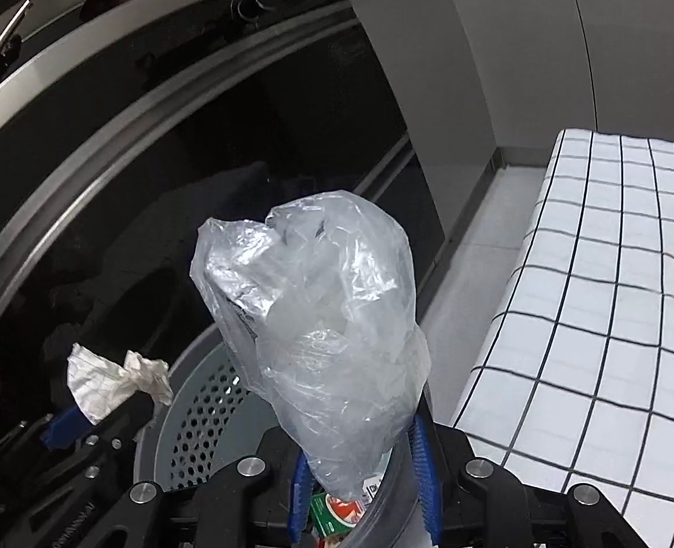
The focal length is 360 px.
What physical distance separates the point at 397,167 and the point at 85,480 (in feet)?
2.149

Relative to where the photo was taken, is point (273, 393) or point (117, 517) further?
point (273, 393)

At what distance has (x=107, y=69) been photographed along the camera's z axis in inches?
10.34

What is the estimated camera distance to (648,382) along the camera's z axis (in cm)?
14.4

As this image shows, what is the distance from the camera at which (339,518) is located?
0.314m

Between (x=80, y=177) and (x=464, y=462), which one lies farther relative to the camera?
(x=80, y=177)

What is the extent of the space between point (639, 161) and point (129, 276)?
55.9 centimetres

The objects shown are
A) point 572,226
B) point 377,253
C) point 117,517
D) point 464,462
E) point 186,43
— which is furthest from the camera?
point 186,43

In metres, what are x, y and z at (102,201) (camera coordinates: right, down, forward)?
(-0.233, -0.078, 0.294)

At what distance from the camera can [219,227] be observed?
0.315ft

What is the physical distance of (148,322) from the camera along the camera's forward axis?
355 millimetres

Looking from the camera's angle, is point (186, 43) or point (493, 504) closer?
point (493, 504)

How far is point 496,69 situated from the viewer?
855 millimetres

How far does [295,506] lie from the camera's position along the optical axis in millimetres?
65

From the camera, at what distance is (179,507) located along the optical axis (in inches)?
2.47

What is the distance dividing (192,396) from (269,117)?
13.58 inches

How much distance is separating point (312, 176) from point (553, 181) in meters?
0.319

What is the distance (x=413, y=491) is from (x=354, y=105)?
0.544 metres

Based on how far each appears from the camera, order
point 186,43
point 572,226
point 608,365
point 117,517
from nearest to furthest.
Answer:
point 117,517, point 608,365, point 572,226, point 186,43

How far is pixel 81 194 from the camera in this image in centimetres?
27.5

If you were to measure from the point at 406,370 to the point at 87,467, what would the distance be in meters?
0.132

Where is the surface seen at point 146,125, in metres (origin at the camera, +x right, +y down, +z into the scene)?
(-0.203, -0.163, 0.319)

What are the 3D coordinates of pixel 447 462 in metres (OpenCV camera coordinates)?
(0.027, 0.045, 0.075)
